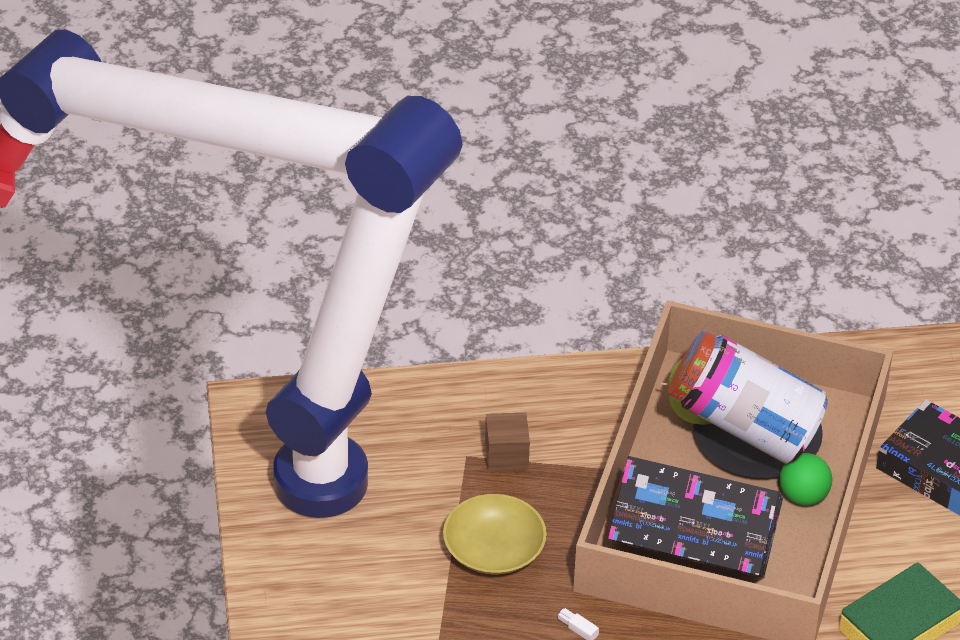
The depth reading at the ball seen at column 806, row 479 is 323 cm.
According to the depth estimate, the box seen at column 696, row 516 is 315 cm from the camera.
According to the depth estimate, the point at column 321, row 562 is 320 cm from the camera.
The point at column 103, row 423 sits 454 cm from the camera.
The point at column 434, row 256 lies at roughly 480 cm from the camera.
